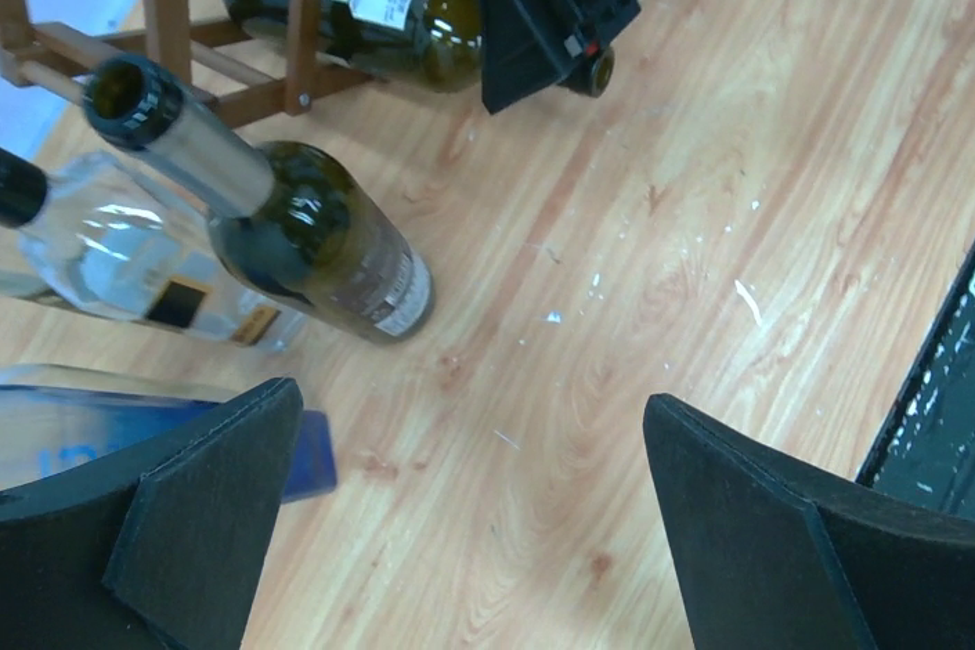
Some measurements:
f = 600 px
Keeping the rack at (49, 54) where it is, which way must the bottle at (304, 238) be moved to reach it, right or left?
Left.
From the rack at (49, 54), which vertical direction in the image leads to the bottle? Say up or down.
Down.
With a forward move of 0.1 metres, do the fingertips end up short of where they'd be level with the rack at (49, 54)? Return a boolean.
True
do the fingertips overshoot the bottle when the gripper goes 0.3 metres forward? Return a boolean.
True
